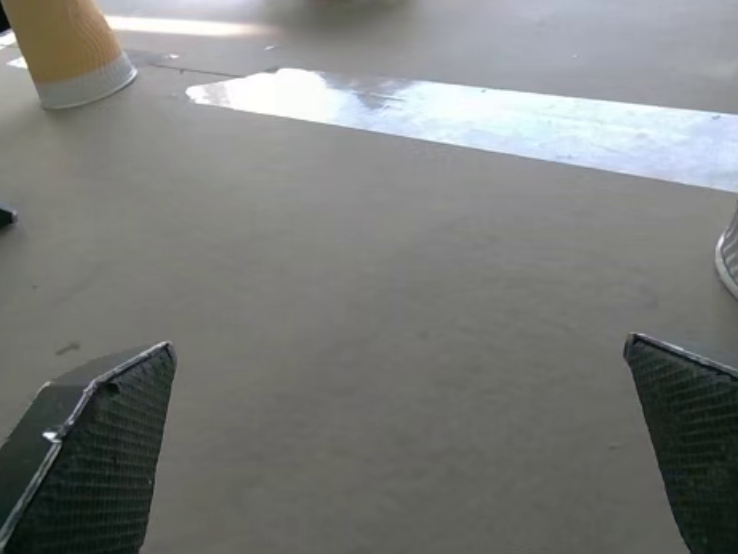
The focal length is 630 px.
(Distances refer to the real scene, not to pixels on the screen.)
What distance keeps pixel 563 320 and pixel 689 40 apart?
20.7 cm

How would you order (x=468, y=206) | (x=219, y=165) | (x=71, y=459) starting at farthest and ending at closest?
(x=219, y=165)
(x=468, y=206)
(x=71, y=459)

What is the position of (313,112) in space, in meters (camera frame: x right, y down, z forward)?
(-0.030, -0.087, 0.340)

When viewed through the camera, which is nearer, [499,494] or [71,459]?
[71,459]

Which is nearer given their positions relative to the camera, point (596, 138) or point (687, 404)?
point (687, 404)

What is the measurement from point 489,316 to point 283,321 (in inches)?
2.63

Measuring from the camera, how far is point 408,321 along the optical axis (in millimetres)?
199

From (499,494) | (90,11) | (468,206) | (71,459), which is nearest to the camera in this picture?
(71,459)

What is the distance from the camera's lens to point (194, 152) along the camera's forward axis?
33.3 cm

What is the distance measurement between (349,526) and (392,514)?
10 millimetres

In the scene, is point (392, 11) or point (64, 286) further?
point (392, 11)

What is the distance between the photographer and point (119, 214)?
0.294 m

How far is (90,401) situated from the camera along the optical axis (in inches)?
2.89

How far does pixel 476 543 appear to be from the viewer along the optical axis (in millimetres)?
137

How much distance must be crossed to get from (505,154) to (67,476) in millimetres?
232

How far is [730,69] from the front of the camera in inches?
11.22

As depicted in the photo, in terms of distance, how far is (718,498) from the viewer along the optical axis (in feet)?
0.260

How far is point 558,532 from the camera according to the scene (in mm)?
136

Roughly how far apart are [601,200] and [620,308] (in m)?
0.057

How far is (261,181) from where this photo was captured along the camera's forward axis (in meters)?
0.291

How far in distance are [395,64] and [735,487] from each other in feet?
1.090

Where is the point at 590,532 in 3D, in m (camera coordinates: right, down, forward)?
(0.047, 0.054, 0.134)

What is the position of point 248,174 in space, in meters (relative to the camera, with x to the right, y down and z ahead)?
(-0.057, -0.048, 0.298)
